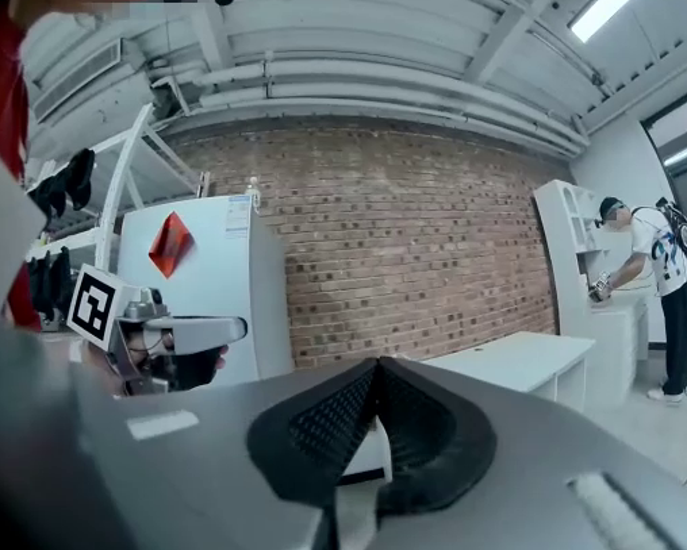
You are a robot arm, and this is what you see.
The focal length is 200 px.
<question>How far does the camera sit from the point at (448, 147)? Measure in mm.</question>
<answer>~1305mm.</answer>
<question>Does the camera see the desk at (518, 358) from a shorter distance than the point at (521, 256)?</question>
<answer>Yep.</answer>
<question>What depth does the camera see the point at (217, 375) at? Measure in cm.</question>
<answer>~50.1cm.</answer>
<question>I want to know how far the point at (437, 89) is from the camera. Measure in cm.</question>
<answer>~102.2cm.</answer>
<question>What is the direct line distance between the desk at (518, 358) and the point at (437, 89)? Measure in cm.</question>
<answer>~183.2cm.</answer>
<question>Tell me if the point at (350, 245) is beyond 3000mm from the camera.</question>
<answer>Nope.</answer>
